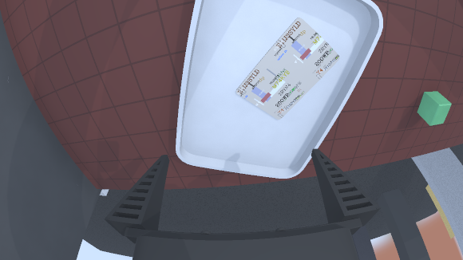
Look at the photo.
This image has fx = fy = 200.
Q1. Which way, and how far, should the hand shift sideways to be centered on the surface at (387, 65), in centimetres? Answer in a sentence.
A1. To line the gripper up with the surface at (387, 65), it needs to move 15.2 cm to the right.

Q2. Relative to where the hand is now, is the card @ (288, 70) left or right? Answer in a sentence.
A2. With respect to the fingers, the card @ (288, 70) is located on the right.

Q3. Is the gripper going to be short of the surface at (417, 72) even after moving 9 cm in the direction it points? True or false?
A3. false

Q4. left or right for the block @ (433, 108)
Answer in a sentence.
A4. To bring the tool in line with the block @ (433, 108), nudge it right.

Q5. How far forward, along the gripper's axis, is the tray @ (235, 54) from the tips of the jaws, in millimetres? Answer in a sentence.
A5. The axial distance from the jaws to the tray @ (235, 54) is 59 mm.

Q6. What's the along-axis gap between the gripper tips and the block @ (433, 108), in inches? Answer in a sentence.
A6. The approach depth from the fingertips to the block @ (433, 108) is about 1.4 in.

